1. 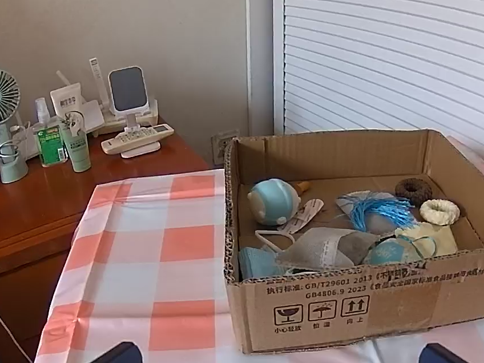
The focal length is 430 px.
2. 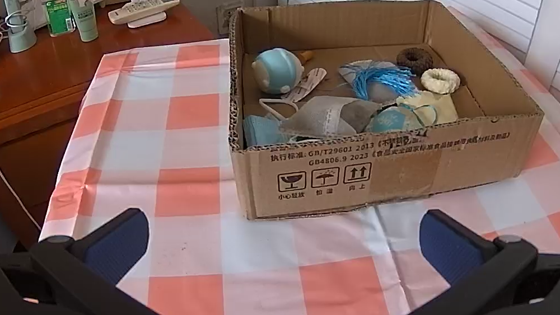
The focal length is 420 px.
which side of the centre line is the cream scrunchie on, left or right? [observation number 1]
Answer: Right.
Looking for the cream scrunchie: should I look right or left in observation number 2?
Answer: Right.
